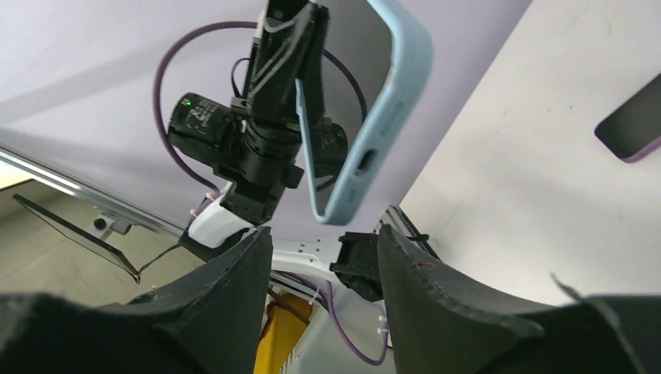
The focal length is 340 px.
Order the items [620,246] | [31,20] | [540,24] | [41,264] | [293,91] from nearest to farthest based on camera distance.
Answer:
[293,91]
[620,246]
[540,24]
[31,20]
[41,264]

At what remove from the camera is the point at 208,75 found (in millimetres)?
711

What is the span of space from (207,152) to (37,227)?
370.7cm

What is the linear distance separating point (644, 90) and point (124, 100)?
85.3 centimetres

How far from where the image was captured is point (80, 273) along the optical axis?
2.869 m

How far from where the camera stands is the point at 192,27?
68.2cm

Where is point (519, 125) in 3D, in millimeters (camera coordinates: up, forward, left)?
(95, 521, -292)

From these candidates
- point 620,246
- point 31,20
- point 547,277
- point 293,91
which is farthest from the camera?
point 31,20

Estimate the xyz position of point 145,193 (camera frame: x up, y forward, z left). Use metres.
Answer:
(-0.016, 0.783, 0.430)

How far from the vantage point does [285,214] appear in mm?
836

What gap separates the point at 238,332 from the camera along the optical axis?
0.088 m

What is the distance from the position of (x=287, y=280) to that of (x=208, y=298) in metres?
0.799

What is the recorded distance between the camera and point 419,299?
82 millimetres

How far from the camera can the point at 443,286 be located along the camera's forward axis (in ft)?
0.260

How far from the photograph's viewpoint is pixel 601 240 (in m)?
0.314

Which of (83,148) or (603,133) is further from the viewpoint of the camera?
(83,148)

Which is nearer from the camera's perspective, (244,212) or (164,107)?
(244,212)

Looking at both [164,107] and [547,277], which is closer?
[547,277]

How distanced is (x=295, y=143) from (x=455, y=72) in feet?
1.902

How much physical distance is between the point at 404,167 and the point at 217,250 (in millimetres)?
470

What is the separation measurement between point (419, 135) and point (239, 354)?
75.1 cm

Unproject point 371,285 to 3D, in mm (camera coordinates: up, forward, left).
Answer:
(-140, 479, -58)

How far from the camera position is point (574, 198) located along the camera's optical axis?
1.197ft
